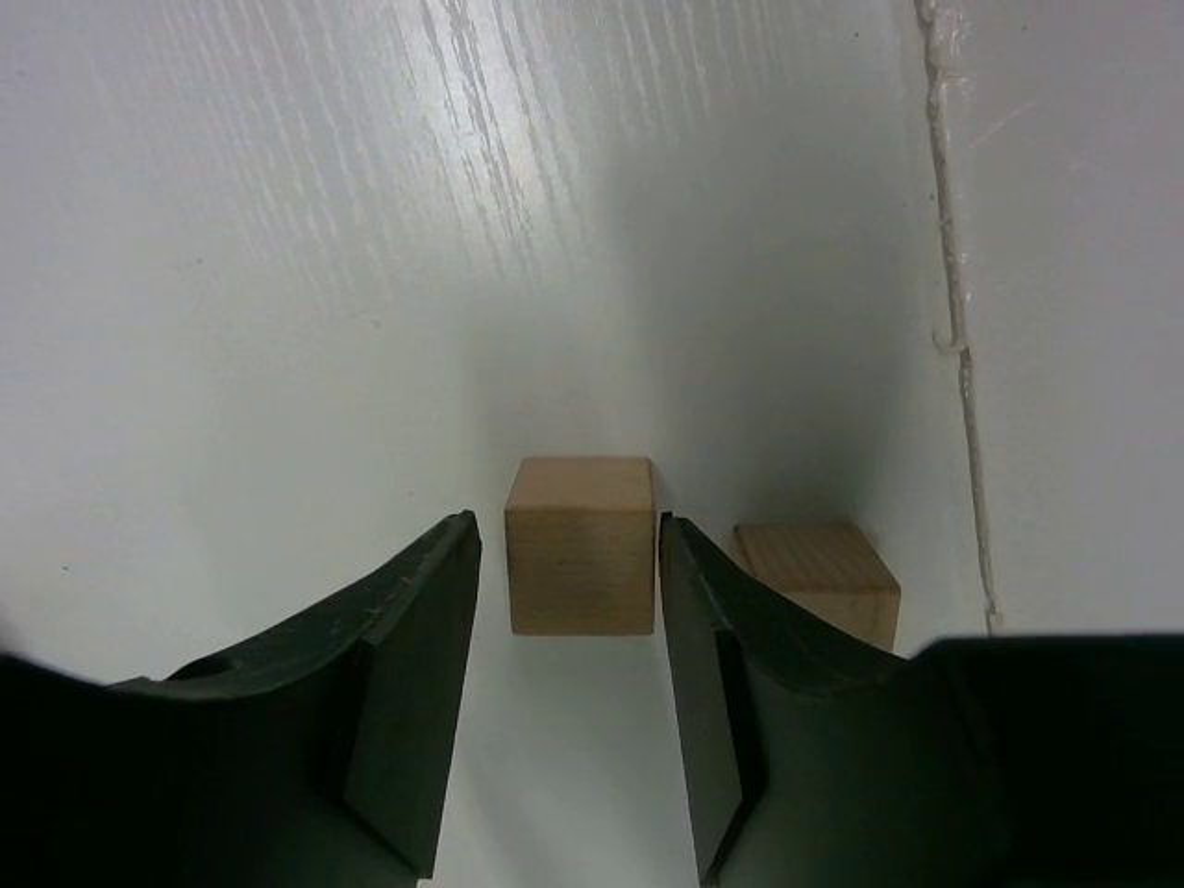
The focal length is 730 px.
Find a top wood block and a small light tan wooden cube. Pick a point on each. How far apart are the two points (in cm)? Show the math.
Top wood block: at (552, 481), depth ≈ 15.3 cm
Small light tan wooden cube: at (578, 509), depth ≈ 14.2 cm
Gap in the image plane ≈ 0.8 cm
Depth gap = 15.3 - 14.2 = 1.1 cm
Total distance = sqrt(gap in the image plane^2 + depth gap^2) = sqrt(0.8^2 + 1.1^2) = 1.4 cm
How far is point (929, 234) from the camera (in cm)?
14.8
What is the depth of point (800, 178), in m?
0.146
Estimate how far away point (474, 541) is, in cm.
15.0
